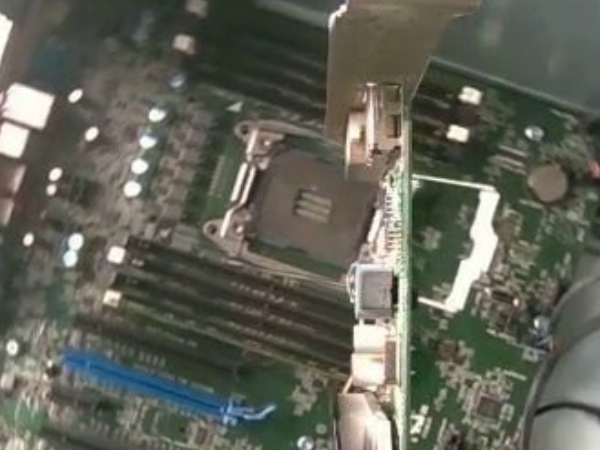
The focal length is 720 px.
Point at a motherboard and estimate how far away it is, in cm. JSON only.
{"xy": [183, 261], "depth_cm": 37.9}
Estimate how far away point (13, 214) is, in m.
0.37
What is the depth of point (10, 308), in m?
0.38
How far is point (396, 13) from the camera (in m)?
0.12
